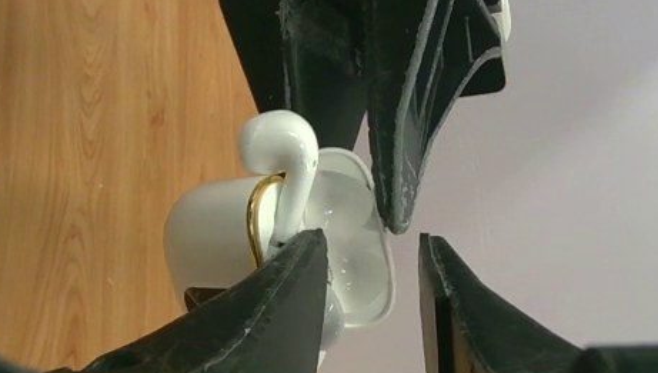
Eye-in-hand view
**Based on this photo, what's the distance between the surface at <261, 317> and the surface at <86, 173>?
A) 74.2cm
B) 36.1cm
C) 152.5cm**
B

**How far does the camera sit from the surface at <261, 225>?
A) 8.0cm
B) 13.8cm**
B

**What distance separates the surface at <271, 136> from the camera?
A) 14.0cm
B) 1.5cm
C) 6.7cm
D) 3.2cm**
A

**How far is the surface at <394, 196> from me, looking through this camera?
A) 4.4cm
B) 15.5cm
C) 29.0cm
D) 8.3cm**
B

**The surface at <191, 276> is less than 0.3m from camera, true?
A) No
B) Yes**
B

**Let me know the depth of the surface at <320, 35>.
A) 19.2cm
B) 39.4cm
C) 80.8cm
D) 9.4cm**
A

